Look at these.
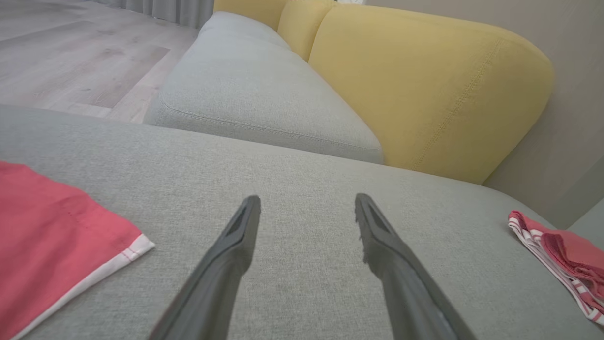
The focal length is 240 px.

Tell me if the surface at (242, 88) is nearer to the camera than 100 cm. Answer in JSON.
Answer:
{"answer": true}
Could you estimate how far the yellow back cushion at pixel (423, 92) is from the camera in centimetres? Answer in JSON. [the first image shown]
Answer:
{"answer_cm": 60.0}
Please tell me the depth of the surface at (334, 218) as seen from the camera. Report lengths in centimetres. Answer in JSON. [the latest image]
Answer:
{"answer_cm": 24.6}
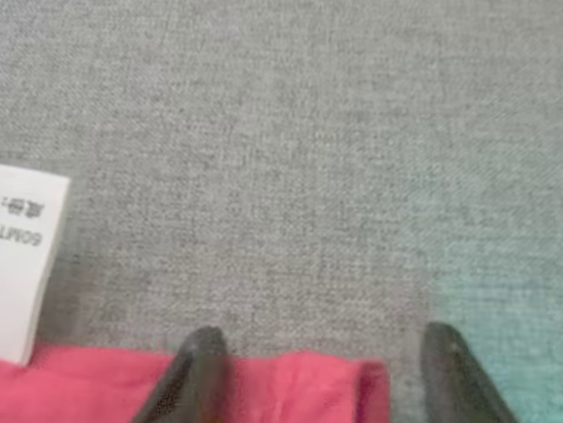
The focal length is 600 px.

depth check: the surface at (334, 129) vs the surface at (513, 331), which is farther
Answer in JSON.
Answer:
{"answer": "surface at (334, 129)"}
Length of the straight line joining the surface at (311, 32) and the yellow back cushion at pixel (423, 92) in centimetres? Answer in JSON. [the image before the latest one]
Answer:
{"answer_cm": 111.7}
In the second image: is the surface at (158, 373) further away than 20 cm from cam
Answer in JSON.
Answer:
{"answer": false}
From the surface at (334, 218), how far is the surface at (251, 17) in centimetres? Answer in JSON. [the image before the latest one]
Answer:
{"answer_cm": 268.4}
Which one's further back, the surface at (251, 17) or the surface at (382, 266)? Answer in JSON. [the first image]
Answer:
{"answer": "surface at (251, 17)"}
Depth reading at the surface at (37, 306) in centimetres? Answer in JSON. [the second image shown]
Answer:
{"answer_cm": 9.9}
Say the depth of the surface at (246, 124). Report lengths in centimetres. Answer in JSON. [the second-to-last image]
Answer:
{"answer_cm": 49.1}
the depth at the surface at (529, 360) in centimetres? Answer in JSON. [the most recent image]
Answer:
{"answer_cm": 9.7}
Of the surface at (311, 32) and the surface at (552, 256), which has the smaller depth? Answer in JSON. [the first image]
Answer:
{"answer": "surface at (552, 256)"}
